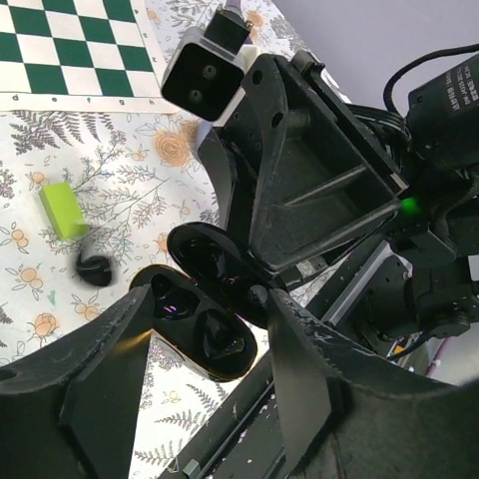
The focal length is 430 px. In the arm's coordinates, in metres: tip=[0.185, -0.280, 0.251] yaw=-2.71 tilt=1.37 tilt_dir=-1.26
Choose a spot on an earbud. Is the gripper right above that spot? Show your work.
Earbud: at (95, 264)
Going straight down, the gripper lands at: (205, 299)
Error right in the image: about 0.012 m (measured in the arm's xy plane; from this camera angle, the point appears left of the landing spot)
Error up in the image: about 0.108 m
Image right, in the arm's axes = (cos(yaw), sin(yaw)) = (cos(-2.71), sin(-2.71)) = (-0.908, -0.418)
Image up, in the arm's axes = (-sin(yaw), cos(yaw)) = (0.418, -0.908)
Move = error right * image right + error up * image up = 0.012 * (-0.908, -0.418) + 0.108 * (0.418, -0.908) = (0.034, -0.103) m
Target = tip + move = (0.185, -0.280) + (0.034, -0.103) = (0.219, -0.383) m
Length of the move = sqrt(0.034^2 + (-0.103)^2) = 0.108 m
Lined up (within 0.02 m)? 0.108 >= 0.02, so no
